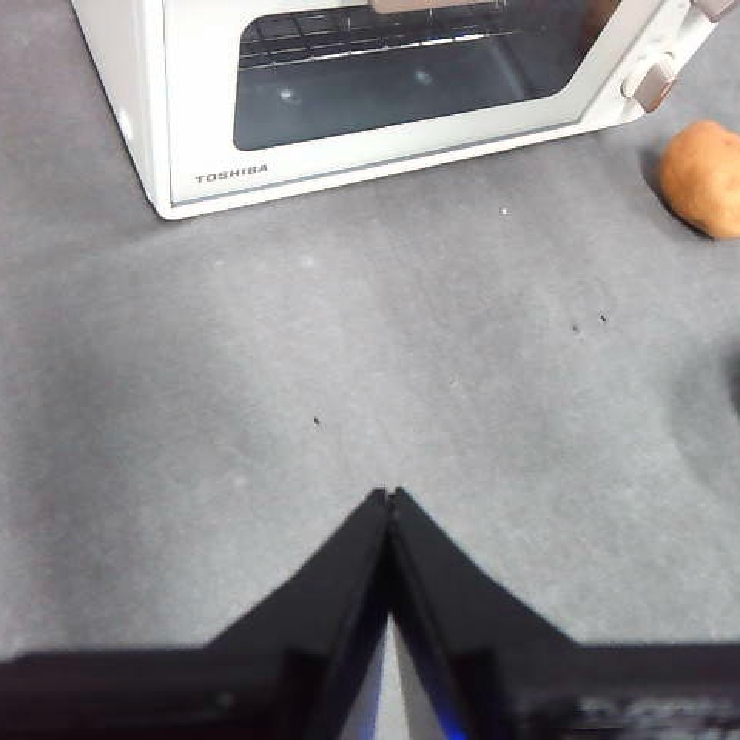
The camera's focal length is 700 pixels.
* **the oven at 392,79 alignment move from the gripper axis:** right 0.002 m and up 0.090 m
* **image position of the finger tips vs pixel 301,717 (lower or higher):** higher
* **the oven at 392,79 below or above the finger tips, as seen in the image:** above
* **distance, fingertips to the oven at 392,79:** 0.430 m
